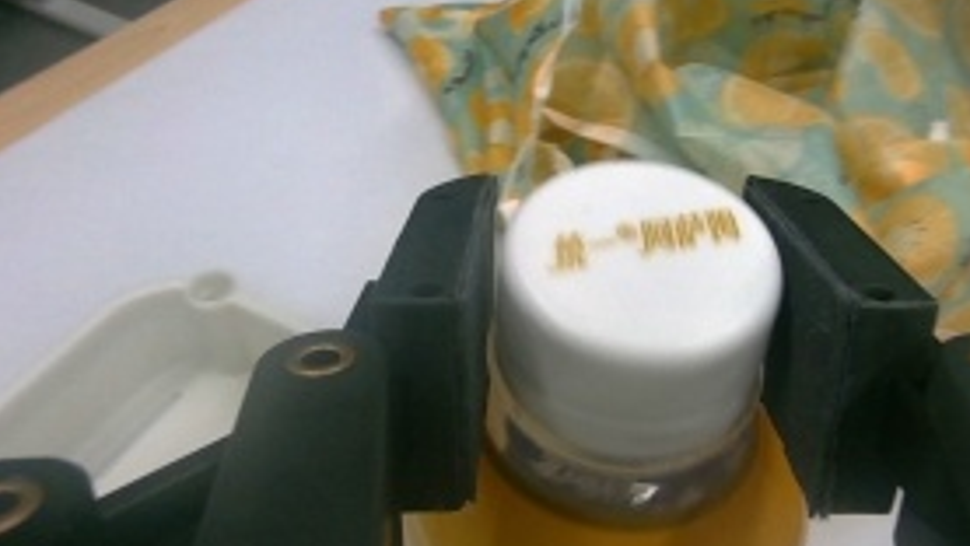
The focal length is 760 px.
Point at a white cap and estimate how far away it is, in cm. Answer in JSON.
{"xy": [642, 281], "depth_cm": 9.0}
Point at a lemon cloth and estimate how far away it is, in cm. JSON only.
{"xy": [744, 33], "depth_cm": 33.4}
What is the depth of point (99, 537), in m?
0.06
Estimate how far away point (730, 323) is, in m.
0.09
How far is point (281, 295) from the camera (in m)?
0.29
